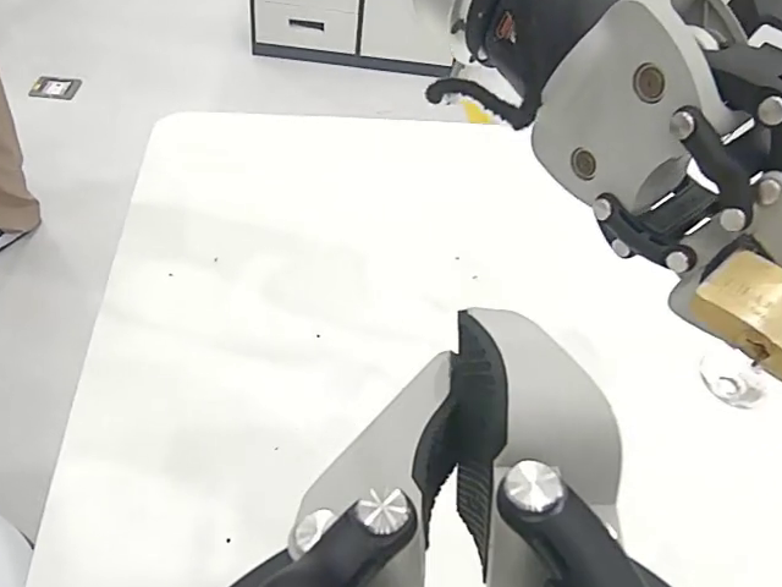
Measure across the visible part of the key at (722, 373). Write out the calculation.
Actual span ≈ 4.8 cm
Edges: (700, 359), (761, 398)
Span in pixels = sqrt((761 - 700)^2 + (398 - 359)^2) = 72 px
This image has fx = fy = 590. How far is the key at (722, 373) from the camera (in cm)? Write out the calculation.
Depth = focal length * actual span / span in pixels = 590 * 4.8 / 72 = 39.3 cm
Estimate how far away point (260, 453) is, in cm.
32.6
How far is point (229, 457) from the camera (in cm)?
32.2
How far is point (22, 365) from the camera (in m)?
1.102
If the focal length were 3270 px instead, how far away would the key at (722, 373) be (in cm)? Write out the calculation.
Depth = focal length * actual span / span in pixels = 3270 * 4.8 / 72 = 218.0 cm
